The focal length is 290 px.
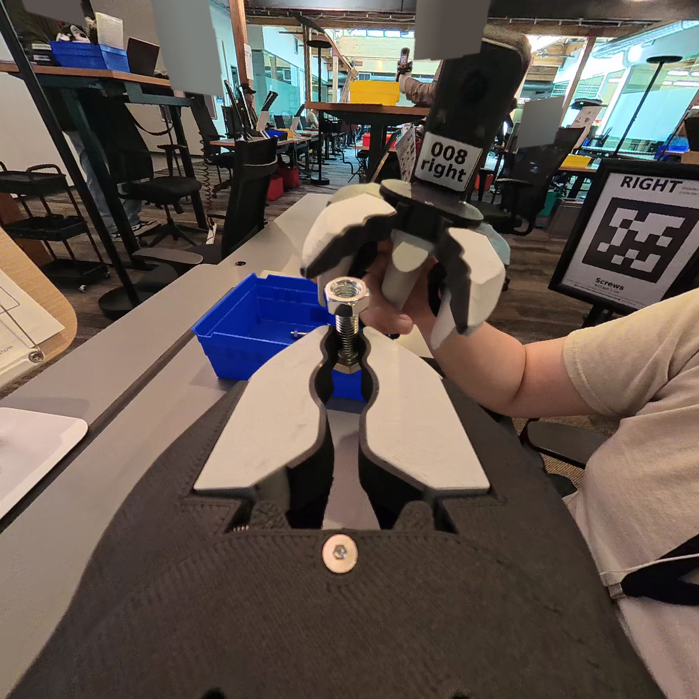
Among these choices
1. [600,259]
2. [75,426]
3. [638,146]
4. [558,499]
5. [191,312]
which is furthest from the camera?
[638,146]

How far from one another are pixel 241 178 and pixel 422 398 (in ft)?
3.845

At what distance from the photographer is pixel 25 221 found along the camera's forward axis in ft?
6.272

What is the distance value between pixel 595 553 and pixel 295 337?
510 mm

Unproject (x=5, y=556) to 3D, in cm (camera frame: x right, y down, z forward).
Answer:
(-33.3, 20.0, 28.4)

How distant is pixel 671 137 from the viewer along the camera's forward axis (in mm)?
4215

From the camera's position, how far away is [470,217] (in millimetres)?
185

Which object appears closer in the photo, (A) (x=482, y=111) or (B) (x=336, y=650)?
(B) (x=336, y=650)

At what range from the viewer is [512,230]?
7.039 feet

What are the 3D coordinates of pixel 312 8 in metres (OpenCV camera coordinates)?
(-0.584, -5.432, 4.677)

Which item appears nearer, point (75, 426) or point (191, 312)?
point (75, 426)

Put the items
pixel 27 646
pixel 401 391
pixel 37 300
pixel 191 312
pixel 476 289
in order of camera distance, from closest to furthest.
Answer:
1. pixel 401 391
2. pixel 476 289
3. pixel 27 646
4. pixel 37 300
5. pixel 191 312

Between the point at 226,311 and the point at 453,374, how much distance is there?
378 mm

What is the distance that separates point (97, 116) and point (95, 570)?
3.071 m

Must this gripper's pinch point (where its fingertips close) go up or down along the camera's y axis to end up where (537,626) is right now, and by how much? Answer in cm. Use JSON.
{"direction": "down", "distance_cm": 4.9}

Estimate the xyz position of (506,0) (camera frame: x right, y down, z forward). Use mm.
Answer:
(2223, -4955, 4160)

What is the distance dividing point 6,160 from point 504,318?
18.938ft

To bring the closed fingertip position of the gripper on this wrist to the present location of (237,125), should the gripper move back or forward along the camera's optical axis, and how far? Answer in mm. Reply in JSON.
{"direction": "forward", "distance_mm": 3368}

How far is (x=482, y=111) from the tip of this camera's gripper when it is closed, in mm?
157

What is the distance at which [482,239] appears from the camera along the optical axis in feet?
0.553

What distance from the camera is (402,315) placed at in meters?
0.222

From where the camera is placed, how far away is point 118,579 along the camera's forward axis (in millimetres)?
50

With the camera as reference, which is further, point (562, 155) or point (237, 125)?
point (237, 125)

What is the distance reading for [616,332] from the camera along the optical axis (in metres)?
0.314

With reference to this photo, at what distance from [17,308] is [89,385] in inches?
7.69

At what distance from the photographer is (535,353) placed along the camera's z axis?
1.226 ft

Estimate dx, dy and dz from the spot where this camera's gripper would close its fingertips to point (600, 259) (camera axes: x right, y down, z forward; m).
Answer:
(0.606, -0.207, 0.563)
